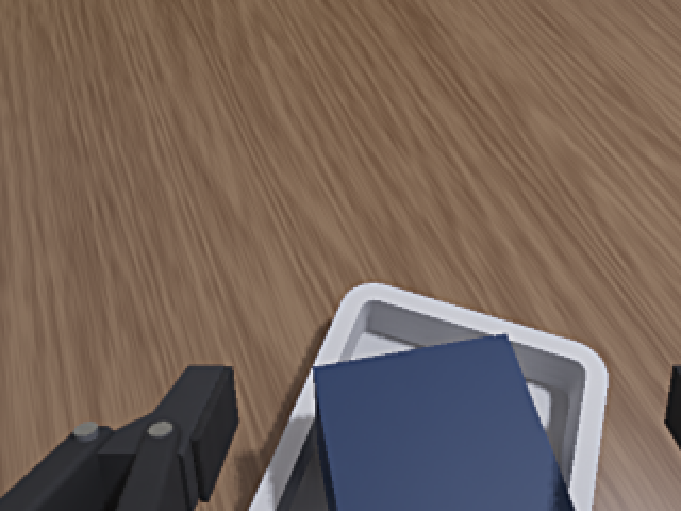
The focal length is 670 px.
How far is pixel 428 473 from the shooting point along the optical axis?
182 millimetres

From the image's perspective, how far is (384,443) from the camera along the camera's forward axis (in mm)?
187

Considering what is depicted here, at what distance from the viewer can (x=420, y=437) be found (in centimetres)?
18.8

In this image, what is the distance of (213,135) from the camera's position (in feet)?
1.180

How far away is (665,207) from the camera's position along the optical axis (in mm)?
328

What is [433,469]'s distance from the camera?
18.3 cm

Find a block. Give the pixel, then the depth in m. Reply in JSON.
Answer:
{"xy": [441, 465], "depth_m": 0.183}

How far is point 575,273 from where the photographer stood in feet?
0.995

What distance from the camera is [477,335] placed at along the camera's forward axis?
25.7 centimetres
